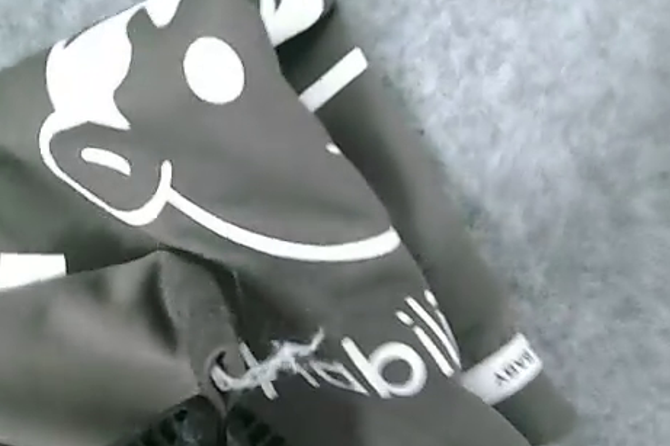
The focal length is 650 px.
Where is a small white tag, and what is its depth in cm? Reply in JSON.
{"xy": [513, 365], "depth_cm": 15.5}
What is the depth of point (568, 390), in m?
0.195
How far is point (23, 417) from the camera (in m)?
0.143
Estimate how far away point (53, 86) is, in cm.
13.7
